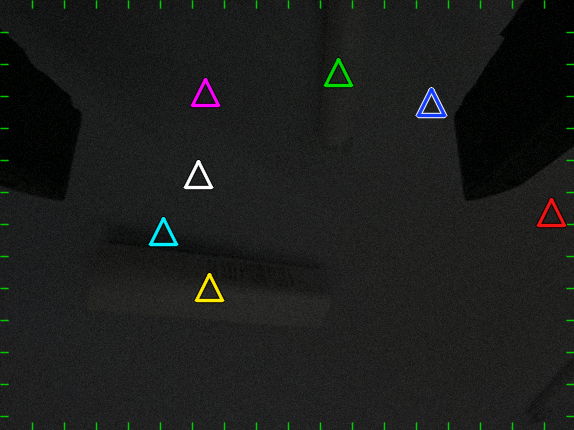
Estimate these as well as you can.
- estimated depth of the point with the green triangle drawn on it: 12.1 cm
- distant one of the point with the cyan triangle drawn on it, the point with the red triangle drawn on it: the point with the red triangle drawn on it
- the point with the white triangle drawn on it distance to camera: 14.0 cm
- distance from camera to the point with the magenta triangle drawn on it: 12.5 cm
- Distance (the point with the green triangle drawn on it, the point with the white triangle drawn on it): 5.9 cm
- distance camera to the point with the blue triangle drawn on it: 13.9 cm
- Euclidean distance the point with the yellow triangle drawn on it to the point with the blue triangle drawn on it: 10.5 cm
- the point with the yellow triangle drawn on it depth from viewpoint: 14.2 cm
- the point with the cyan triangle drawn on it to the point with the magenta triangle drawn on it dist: 5.6 cm
